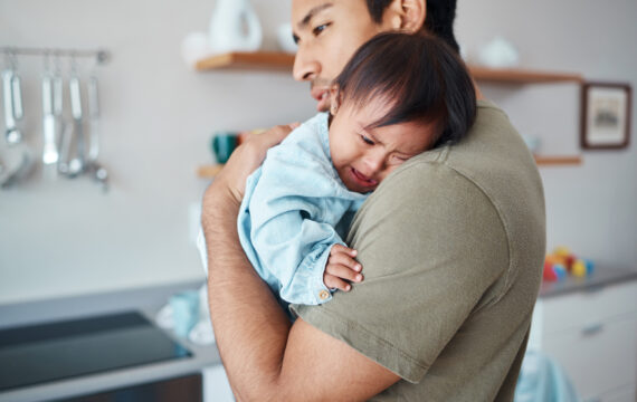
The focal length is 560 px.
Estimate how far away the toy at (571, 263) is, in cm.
282.4
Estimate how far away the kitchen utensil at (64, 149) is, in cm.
196.9
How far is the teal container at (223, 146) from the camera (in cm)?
209.2
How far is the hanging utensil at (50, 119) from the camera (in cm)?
191.6
